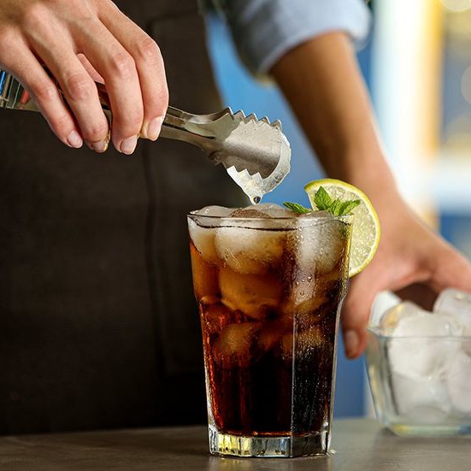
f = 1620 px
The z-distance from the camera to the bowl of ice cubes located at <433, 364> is 96 centimeters.
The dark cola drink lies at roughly 86 centimeters from the camera.
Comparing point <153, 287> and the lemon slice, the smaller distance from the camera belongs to the lemon slice.
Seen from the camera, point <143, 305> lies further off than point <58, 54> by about 36 centimeters.
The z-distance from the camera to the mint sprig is 89 centimeters.
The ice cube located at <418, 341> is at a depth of 96 centimeters.
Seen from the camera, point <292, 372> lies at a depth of 87 centimeters.
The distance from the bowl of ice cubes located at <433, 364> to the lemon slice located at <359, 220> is 10 centimeters.
